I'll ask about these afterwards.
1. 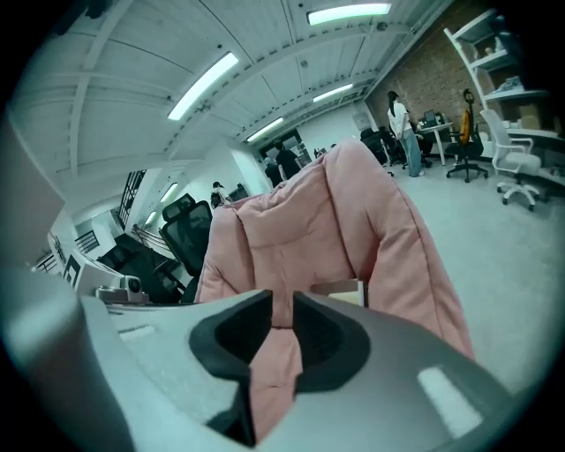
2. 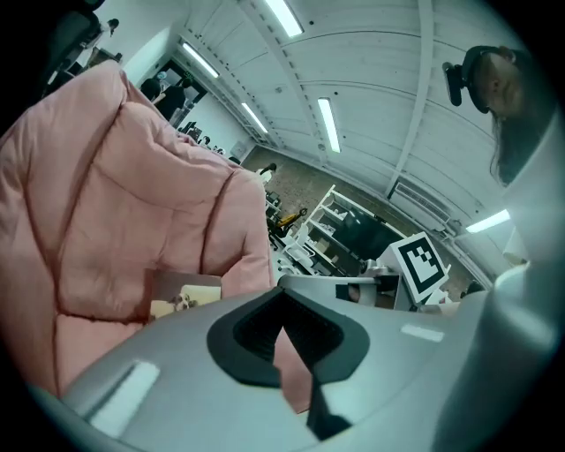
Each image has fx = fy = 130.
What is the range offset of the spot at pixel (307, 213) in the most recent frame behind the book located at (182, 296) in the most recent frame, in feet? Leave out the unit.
11.4

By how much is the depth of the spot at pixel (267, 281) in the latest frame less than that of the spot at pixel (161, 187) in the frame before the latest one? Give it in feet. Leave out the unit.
9.7

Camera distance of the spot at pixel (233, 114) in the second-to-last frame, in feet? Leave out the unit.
8.4

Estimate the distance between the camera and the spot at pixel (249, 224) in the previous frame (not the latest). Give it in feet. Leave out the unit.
1.6

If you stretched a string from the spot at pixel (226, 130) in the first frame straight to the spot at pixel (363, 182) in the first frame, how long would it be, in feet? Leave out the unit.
13.9

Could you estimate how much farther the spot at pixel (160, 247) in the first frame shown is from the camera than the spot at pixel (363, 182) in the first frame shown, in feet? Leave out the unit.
11.2

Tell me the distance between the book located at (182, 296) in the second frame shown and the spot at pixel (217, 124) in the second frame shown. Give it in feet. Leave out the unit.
18.8

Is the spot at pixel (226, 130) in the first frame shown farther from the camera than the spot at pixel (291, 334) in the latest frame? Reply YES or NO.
YES

